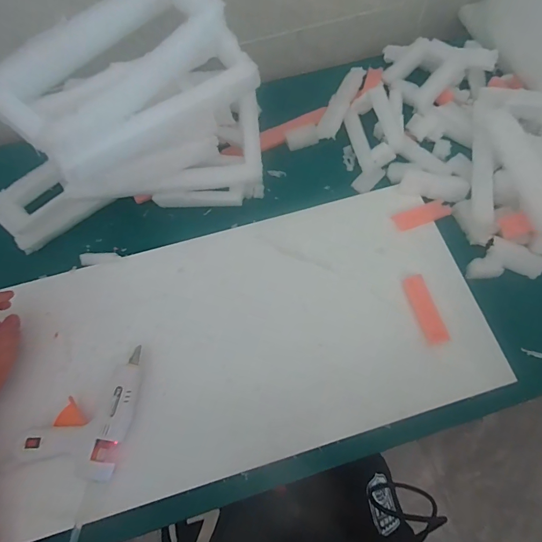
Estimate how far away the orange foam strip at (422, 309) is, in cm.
45.3
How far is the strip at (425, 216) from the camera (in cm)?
50.5
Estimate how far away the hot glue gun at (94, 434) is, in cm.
40.4
